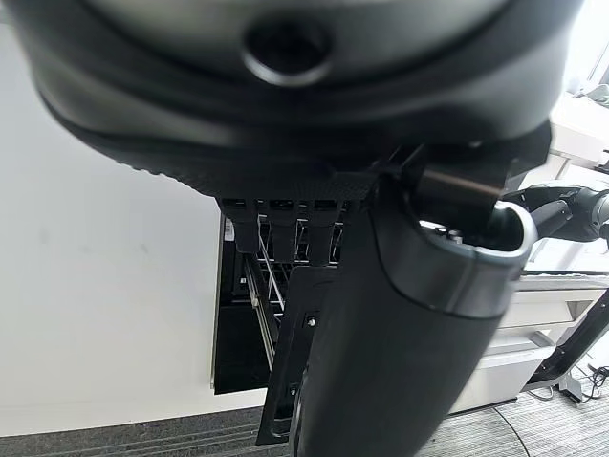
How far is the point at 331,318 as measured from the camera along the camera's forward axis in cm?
7.6

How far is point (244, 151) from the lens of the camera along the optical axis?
63 mm

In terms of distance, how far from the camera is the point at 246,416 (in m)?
0.667

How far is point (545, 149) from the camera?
0.200 ft

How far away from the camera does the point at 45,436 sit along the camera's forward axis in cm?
58.0

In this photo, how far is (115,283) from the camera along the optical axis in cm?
49.6

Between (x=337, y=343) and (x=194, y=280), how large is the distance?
1.663ft

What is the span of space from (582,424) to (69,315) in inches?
57.94

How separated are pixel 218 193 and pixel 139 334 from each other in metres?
0.599

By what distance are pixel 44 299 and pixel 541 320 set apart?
30.96 inches

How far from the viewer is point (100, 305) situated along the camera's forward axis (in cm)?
51.1

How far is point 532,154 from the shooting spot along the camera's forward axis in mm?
59

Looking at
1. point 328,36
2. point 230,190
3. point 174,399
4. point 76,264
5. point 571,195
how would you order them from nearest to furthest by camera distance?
point 328,36, point 230,190, point 571,195, point 76,264, point 174,399

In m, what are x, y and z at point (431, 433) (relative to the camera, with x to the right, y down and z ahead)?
(0.035, 0.056, 0.075)

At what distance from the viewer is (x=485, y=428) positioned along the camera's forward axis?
2.739ft

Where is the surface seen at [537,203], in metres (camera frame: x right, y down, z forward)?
(0.329, -0.036, 0.392)

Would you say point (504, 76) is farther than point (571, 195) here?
No

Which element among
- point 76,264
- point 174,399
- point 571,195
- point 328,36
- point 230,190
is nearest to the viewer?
point 328,36

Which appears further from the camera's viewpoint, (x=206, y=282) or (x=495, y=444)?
(x=495, y=444)

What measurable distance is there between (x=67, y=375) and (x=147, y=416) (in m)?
0.229

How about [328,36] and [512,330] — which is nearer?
[328,36]

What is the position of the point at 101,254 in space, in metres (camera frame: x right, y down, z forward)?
(-0.315, 0.042, 0.466)
